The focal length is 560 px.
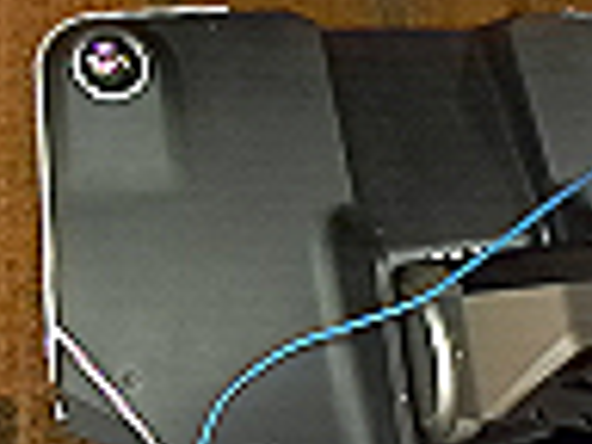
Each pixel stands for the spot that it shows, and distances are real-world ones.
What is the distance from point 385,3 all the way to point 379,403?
62.0 cm

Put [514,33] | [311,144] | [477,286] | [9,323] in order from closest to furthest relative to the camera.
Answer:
[477,286] → [311,144] → [514,33] → [9,323]

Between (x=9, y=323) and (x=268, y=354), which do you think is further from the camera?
(x=9, y=323)

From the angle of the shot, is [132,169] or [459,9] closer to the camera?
[132,169]

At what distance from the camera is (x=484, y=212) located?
1.610 feet

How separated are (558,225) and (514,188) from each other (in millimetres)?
52

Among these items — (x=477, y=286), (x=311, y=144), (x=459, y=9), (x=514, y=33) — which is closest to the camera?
(x=477, y=286)

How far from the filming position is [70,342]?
0.387m

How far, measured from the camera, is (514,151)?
517 millimetres

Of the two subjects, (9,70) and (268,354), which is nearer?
(268,354)

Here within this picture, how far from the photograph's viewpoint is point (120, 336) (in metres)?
0.394

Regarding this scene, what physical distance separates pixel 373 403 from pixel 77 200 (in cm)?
25.3

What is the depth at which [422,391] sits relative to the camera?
37.2 cm

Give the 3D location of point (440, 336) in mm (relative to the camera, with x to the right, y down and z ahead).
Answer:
(93, 73, 350)

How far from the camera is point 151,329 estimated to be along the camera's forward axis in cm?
39.7

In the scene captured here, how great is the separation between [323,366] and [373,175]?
0.172 m

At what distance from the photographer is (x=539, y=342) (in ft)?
0.946

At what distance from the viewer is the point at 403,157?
491mm

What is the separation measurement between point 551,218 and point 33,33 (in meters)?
0.629

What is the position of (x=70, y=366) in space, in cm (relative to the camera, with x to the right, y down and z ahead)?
(-14.8, 9.7, 38.7)

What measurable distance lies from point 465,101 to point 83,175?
1.117 ft

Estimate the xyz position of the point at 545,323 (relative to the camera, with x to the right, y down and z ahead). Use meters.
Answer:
(0.132, 0.054, 0.283)

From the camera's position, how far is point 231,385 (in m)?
0.391
